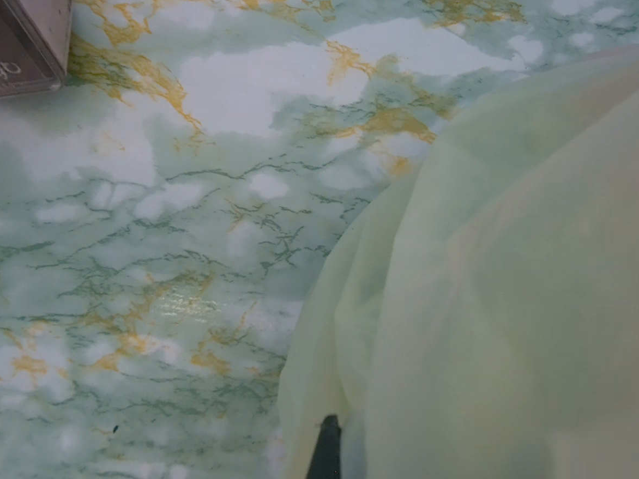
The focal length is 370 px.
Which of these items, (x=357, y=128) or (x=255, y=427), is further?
(x=357, y=128)

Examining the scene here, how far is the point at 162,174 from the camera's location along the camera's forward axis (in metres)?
0.17

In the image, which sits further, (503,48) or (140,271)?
(503,48)

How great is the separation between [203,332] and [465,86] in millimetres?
176

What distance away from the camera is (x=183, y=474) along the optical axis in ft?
0.52

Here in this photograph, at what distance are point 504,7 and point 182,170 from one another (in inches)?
7.69

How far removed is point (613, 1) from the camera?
0.21 m

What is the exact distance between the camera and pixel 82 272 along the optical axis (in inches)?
6.52

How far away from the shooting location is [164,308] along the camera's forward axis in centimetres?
16.7

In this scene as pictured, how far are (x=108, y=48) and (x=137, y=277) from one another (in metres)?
0.10

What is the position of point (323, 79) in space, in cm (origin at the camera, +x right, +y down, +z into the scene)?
(0.3, -7.7, 18.6)

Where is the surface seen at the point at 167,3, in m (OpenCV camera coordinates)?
(-0.076, -0.111, 0.184)

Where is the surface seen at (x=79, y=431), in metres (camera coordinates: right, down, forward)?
(-0.098, 0.073, 0.158)

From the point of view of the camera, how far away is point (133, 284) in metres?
0.17

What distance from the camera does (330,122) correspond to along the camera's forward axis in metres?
0.18

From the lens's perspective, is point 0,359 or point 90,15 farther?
point 90,15

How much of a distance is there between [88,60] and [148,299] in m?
0.11

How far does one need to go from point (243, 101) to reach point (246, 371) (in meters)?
0.12

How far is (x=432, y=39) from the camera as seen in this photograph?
0.19 meters

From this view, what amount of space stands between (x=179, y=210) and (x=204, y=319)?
0.05 metres

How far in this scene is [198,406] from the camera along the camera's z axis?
0.535 ft
